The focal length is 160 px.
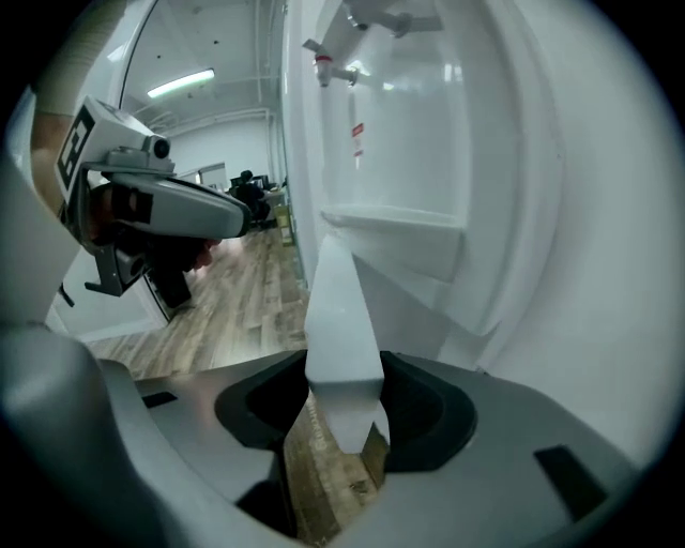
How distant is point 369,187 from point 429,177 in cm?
9.6

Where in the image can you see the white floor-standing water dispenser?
[428, 162]

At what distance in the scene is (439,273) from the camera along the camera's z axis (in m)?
0.09

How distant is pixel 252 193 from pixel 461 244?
359.5 cm

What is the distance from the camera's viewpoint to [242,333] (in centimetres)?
62.0

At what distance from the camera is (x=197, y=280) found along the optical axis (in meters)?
1.15

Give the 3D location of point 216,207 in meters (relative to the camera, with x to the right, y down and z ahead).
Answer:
(-0.079, -0.042, 0.083)

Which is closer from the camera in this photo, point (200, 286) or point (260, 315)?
point (260, 315)

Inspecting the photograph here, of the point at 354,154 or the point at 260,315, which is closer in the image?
the point at 354,154

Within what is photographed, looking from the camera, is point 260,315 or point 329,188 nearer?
point 329,188

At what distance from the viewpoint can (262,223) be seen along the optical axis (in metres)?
3.29

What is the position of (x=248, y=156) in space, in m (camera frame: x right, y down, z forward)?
(-2.309, -2.897, 3.159)

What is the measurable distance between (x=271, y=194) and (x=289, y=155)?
323.3 cm

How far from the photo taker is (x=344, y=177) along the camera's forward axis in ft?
0.80

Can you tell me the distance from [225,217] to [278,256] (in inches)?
59.35

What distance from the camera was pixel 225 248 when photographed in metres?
2.02

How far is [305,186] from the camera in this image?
65.8 centimetres

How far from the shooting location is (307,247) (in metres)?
0.78
